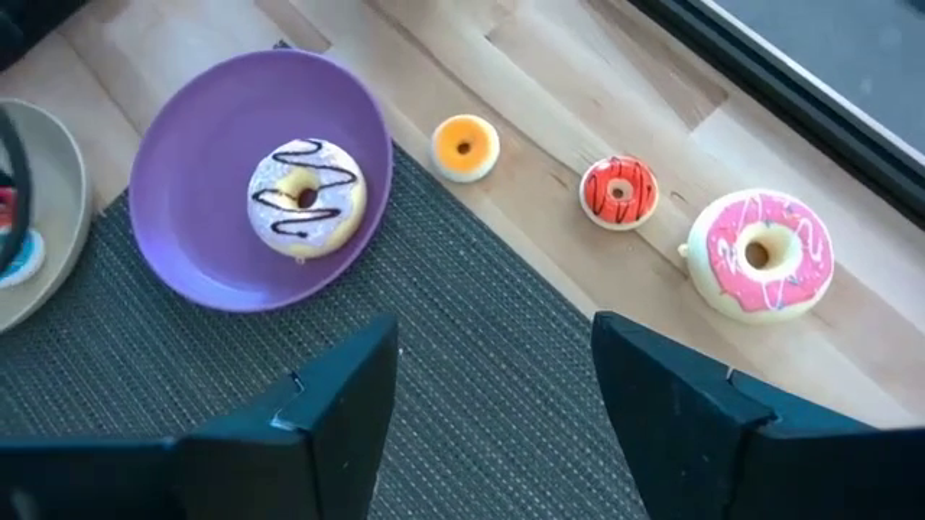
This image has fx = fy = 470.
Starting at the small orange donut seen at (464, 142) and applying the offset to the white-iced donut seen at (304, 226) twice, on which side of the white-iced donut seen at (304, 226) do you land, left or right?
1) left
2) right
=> 1) left
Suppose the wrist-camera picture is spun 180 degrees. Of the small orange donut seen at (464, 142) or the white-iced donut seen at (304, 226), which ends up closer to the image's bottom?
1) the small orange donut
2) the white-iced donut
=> 1) the small orange donut
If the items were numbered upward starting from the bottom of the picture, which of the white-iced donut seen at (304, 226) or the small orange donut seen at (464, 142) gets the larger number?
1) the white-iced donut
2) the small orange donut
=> 2) the small orange donut
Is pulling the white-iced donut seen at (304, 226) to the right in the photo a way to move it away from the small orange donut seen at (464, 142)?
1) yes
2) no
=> 2) no
